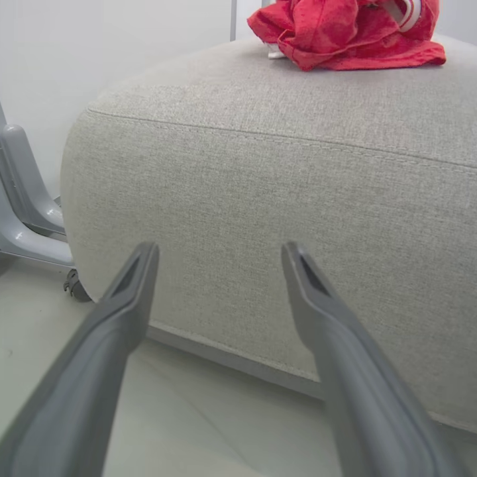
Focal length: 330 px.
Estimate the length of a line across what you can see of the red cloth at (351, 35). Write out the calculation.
Physical size ≈ 17.2 cm
Opposite edges: (257, 35), (431, 35)
Apparent size = 431 - 257 = 174 px
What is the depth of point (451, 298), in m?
0.214
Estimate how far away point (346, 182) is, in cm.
21.7
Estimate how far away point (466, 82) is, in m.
0.262
